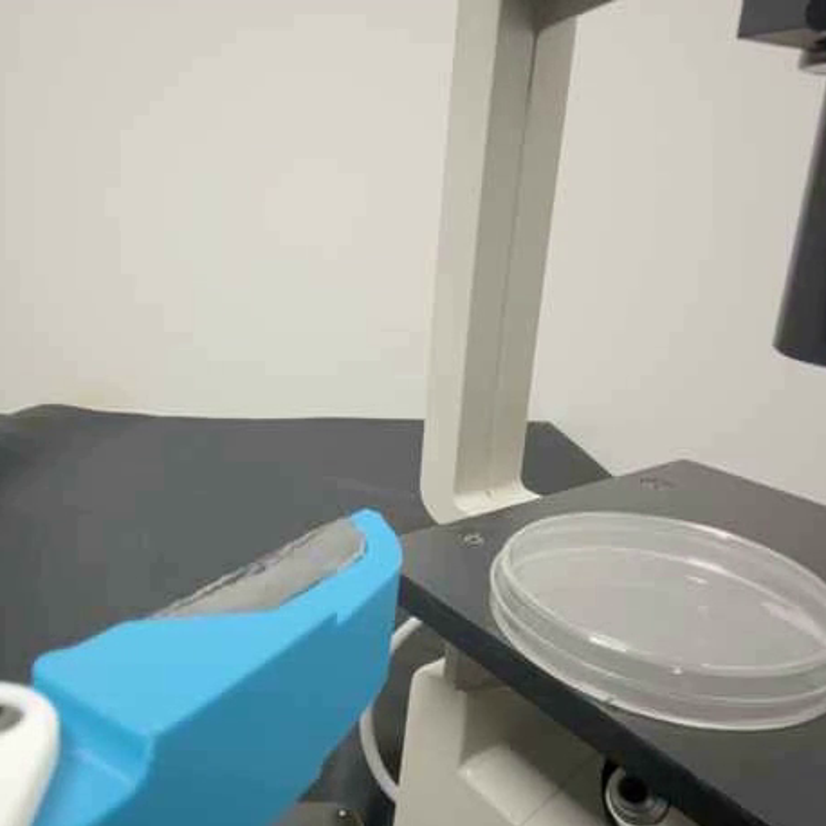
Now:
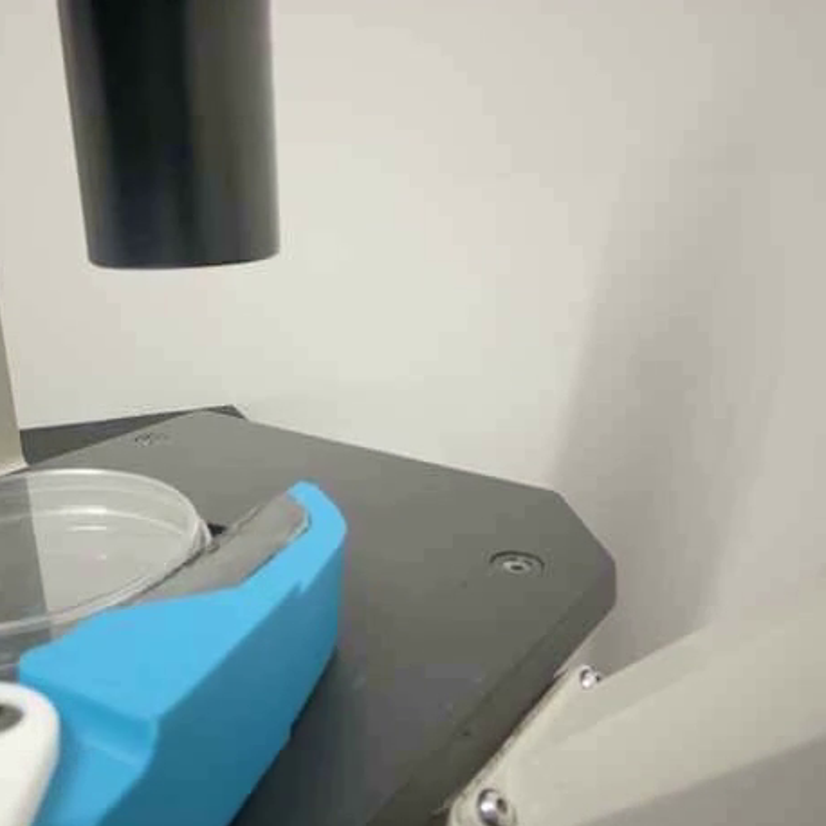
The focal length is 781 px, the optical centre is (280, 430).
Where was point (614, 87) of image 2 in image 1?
out of view
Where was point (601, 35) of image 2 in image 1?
out of view
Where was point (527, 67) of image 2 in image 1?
out of view
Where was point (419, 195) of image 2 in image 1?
hidden
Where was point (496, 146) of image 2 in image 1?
out of view
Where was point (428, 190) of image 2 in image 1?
hidden
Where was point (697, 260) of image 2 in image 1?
out of view
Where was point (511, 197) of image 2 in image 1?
out of view
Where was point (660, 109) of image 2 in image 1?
out of view
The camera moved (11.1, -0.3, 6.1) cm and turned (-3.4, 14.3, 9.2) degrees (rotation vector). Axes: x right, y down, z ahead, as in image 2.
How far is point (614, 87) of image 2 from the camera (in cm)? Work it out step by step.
Match in image 1: out of view, so can't triangulate
Depth by eye ~ 55.3 cm
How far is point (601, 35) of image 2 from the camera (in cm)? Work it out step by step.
Match in image 1: out of view, so can't triangulate
Depth by eye ~ 54.5 cm
